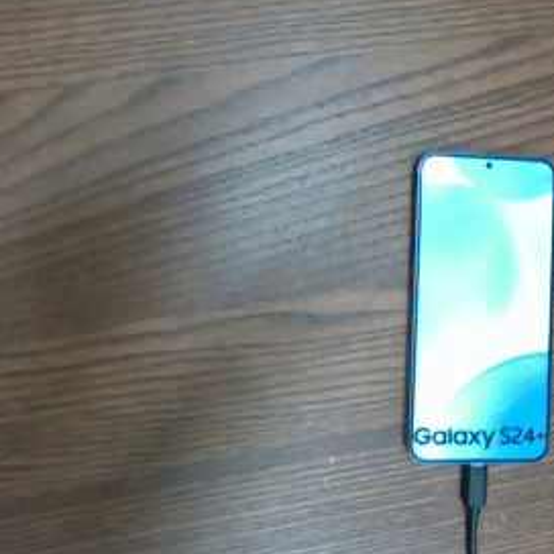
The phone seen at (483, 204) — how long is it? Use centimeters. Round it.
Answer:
Estimated 16 centimeters.
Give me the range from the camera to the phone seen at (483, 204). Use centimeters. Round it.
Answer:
Estimated at 34 centimeters.
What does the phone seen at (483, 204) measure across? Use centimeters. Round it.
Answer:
I'd say 8 centimeters.
